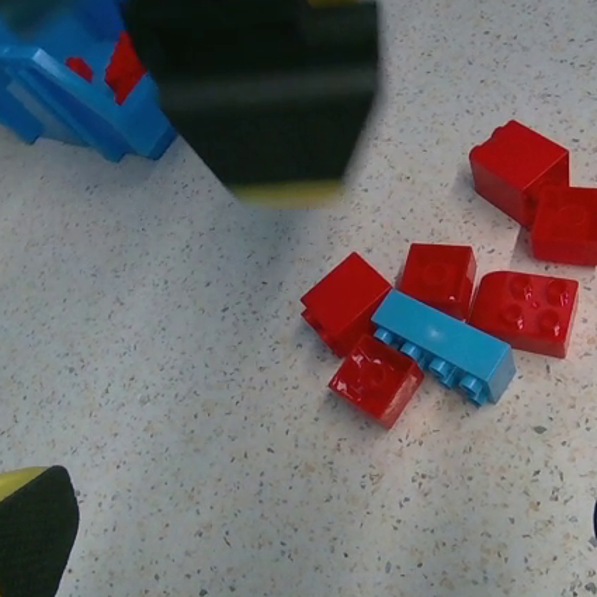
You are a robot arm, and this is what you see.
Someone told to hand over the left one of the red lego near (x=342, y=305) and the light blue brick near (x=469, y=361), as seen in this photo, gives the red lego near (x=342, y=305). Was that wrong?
no
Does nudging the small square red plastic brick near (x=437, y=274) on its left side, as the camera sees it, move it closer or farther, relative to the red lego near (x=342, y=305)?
farther
